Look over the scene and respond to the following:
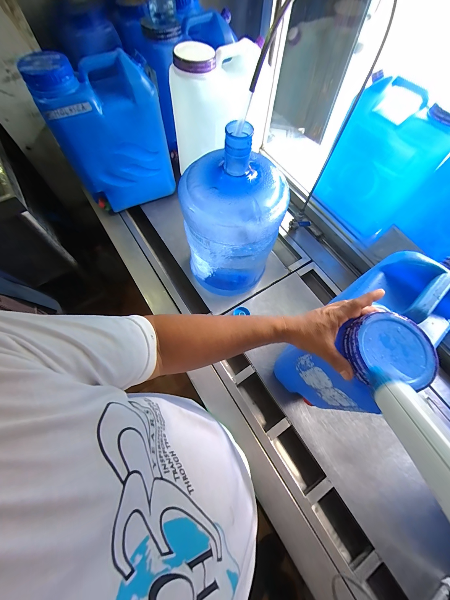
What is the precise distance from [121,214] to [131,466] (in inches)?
37.14

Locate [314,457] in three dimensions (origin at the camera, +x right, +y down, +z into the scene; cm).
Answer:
(24.1, 42.2, 63.5)

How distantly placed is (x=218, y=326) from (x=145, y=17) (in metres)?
0.934

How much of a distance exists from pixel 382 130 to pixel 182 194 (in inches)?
24.44

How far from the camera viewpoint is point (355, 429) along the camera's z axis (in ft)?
2.187

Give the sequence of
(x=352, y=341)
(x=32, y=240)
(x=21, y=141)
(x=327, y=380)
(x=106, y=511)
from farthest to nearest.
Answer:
1. (x=21, y=141)
2. (x=32, y=240)
3. (x=327, y=380)
4. (x=352, y=341)
5. (x=106, y=511)

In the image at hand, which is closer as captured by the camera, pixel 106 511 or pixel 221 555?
pixel 106 511

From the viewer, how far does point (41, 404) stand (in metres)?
0.184

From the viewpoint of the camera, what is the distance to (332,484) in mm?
609

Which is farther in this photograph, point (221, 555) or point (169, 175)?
point (169, 175)

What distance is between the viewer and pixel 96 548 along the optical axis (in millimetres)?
165

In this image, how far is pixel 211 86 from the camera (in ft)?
2.255

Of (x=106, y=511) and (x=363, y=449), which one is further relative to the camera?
(x=363, y=449)

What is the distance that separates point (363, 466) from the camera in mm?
626

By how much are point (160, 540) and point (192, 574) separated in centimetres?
3.7

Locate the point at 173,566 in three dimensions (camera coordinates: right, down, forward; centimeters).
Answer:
(-4.5, 23.0, 20.4)

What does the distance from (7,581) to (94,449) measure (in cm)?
7.7

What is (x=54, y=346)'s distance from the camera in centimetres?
22.6

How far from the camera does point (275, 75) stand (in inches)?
30.93

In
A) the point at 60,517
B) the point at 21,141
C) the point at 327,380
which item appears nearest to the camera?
the point at 60,517

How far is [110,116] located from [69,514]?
0.966 meters

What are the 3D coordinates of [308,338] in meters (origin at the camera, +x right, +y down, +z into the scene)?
(0.127, 0.059, 0.361)

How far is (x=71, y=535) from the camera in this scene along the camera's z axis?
6.12 inches
